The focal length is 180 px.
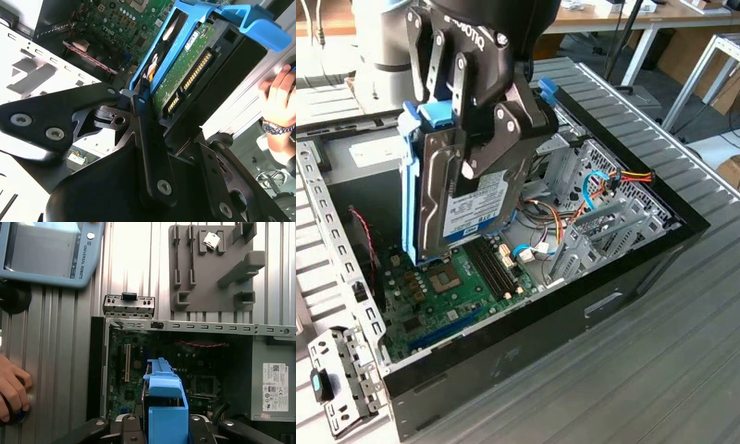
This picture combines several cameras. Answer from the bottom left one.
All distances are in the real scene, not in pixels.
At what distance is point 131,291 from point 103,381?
252 mm

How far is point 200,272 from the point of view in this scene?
0.451m

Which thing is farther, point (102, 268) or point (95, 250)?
point (102, 268)

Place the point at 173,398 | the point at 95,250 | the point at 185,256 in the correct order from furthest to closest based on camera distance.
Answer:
1. the point at 185,256
2. the point at 95,250
3. the point at 173,398

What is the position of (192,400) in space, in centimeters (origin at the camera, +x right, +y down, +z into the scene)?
(10.6, 15.2, 42.7)

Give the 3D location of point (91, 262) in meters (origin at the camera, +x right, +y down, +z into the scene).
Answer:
(-0.130, -0.168, 0.418)

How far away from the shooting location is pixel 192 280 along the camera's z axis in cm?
42.9

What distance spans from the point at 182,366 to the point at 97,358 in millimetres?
224

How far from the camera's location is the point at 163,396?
0.113 metres

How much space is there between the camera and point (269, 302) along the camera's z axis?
18.14 inches

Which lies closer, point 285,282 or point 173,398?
point 173,398

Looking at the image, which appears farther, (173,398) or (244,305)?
(244,305)

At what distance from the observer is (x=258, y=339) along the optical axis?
0.295 metres

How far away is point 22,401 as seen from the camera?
15.71 inches

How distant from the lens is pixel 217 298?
452mm

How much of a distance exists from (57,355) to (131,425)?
0.400 m

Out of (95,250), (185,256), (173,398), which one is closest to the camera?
(173,398)

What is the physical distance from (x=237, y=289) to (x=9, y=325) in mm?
569

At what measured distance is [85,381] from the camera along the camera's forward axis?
17.43 inches

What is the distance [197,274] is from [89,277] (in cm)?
25.9

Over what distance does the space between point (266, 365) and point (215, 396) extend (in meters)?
0.146

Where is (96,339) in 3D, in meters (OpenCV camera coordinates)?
(-0.076, 0.006, 0.273)

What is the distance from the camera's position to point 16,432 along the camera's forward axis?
43.3cm
